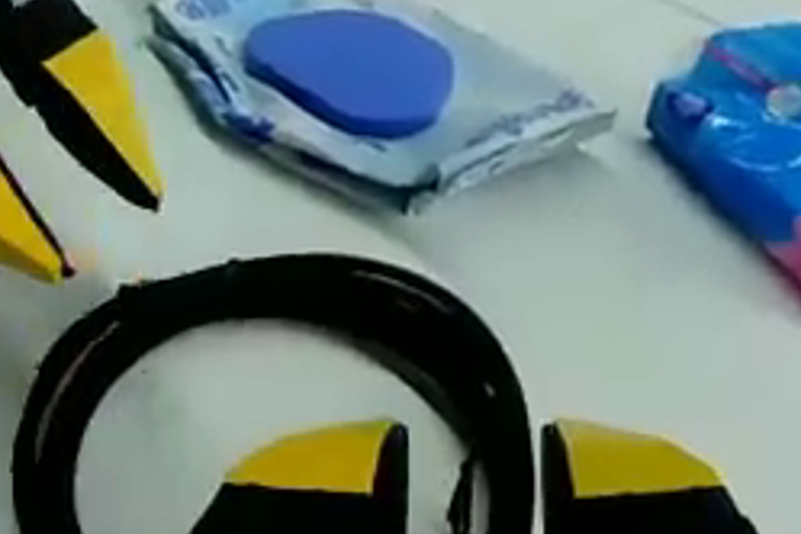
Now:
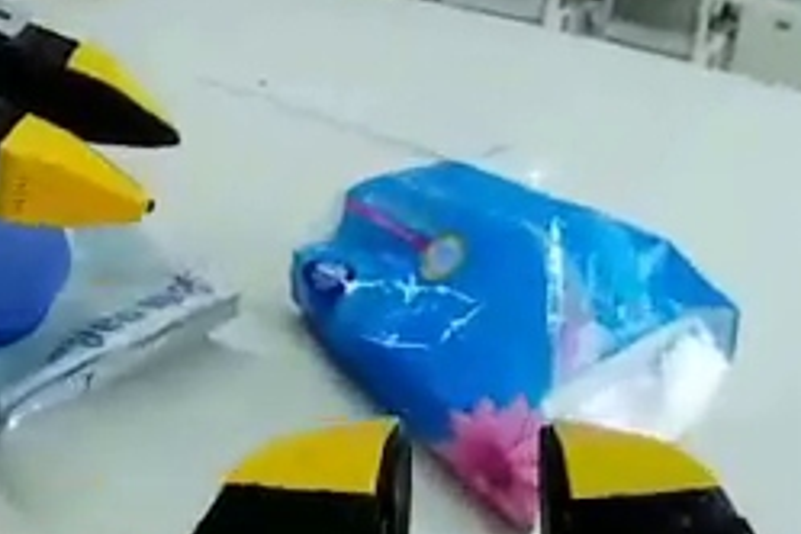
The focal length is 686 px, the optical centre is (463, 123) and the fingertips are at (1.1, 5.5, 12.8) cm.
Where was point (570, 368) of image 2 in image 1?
out of view
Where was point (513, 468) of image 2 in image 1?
out of view
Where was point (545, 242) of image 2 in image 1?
out of view
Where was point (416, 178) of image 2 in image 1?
[766, 34]
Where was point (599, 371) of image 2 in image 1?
out of view
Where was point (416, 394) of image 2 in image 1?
[764, 203]
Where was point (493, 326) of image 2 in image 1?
out of view
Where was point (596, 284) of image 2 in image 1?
out of view
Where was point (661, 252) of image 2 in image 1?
out of view
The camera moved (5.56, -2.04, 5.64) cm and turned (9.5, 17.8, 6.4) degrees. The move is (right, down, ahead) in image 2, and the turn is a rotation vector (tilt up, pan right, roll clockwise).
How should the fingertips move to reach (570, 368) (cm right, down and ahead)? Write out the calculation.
Match in image 1: out of view, so can't triangulate
Depth by eye ≈ 18.1 cm
Right of the camera ≈ 3.0 cm
Down from the camera ≈ 6.8 cm
Offset = (right, down, depth) − fingertips = (3.0, 6.8, 18.1) − (1.1, 5.5, 12.8) = (1.9, 1.3, 5.3) cm
Would closing now pinch that exact spot? no
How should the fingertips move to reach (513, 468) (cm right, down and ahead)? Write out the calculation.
Match in image 1: out of view, so can't triangulate
Depth by eye ≈ 17.2 cm
Right of the camera ≈ 1.4 cm
Down from the camera ≈ 9.5 cm
Offset = (right, down, depth) − fingertips = (1.4, 9.5, 17.2) − (1.1, 5.5, 12.8) = (0.3, 4.0, 4.4) cm
Would closing now pinch that exact spot? no
